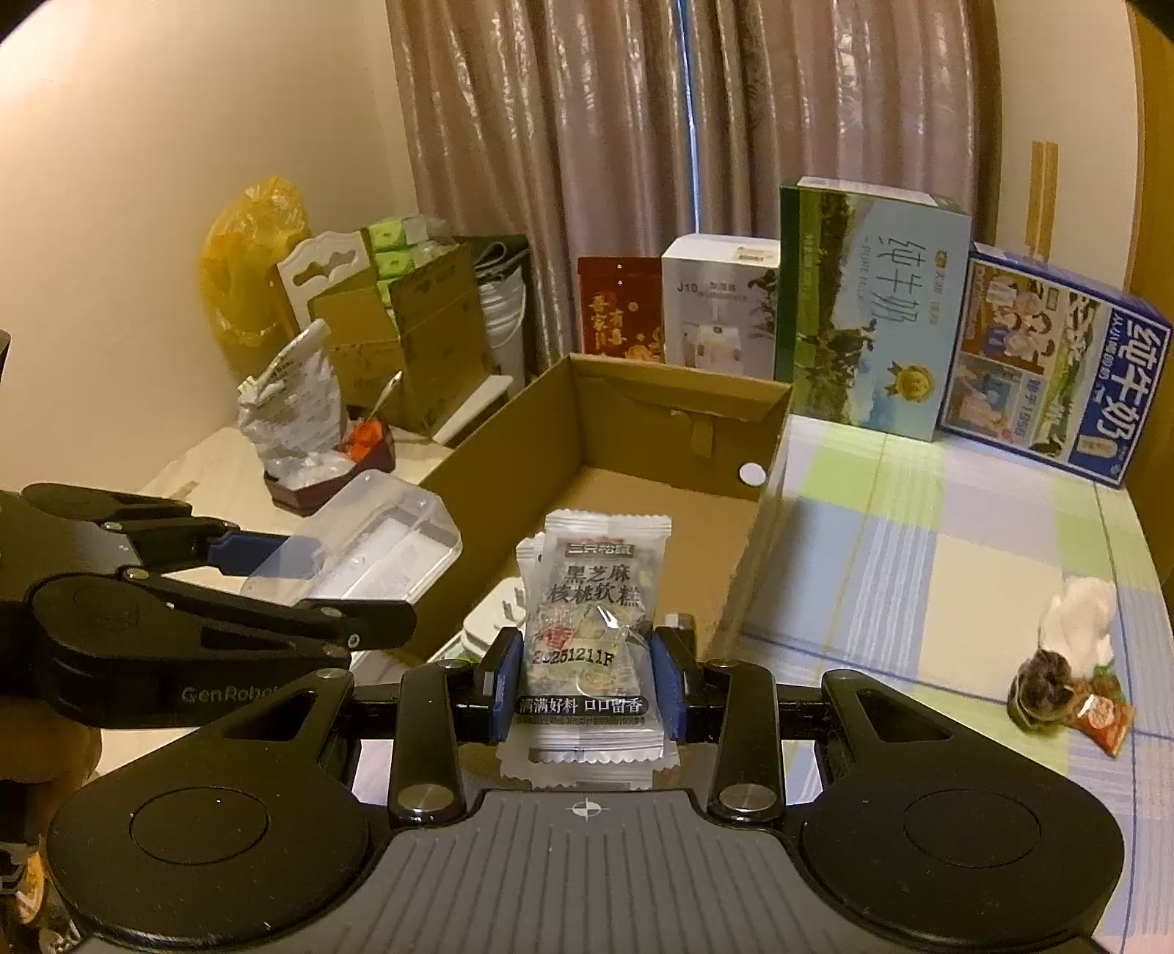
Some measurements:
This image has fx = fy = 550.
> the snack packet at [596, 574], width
Around 31mm.
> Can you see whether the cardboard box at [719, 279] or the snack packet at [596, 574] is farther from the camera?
The cardboard box.
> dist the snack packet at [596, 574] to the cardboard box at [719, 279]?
Around 512mm.
